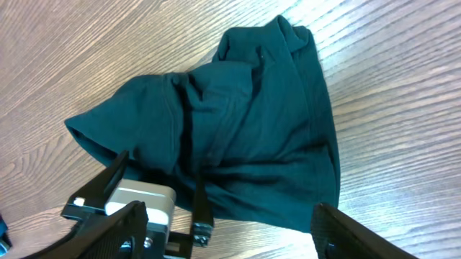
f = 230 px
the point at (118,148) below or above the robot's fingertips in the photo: above
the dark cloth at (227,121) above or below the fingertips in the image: above
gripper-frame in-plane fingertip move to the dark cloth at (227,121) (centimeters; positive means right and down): -0.2, 4.2
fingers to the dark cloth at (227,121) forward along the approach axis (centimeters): 19.9
